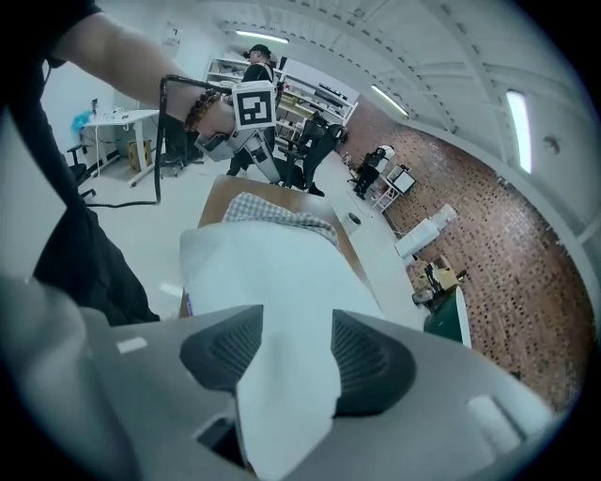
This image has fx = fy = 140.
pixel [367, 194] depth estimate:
370.0 centimeters.
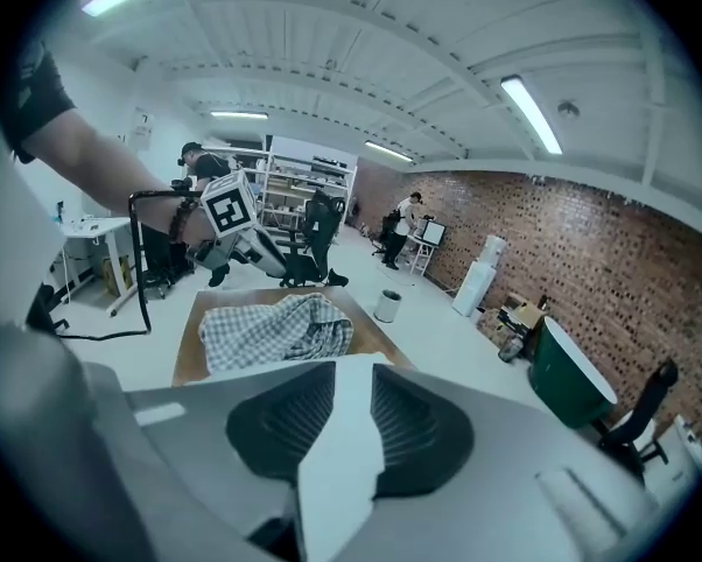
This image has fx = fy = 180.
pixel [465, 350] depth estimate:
175.9 centimeters.
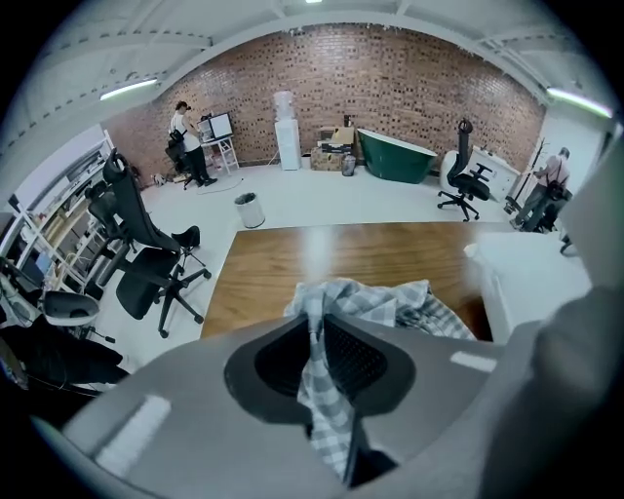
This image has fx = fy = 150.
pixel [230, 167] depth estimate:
273.6 centimeters.
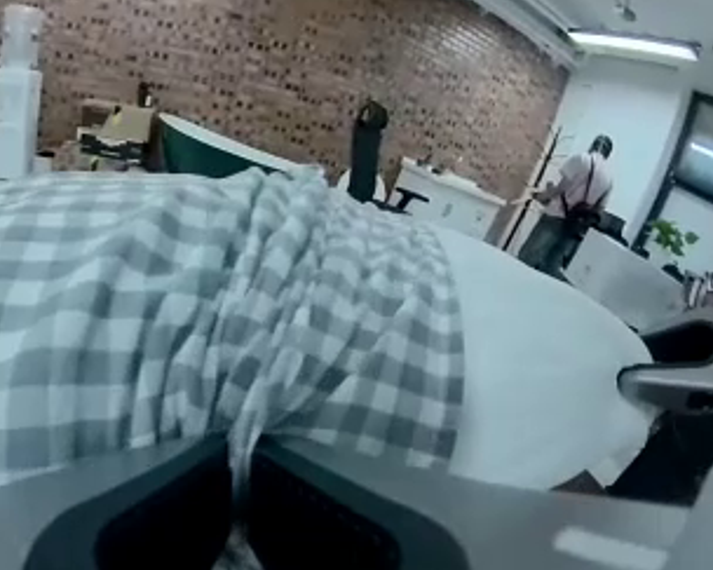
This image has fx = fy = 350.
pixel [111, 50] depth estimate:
198.4 centimeters.
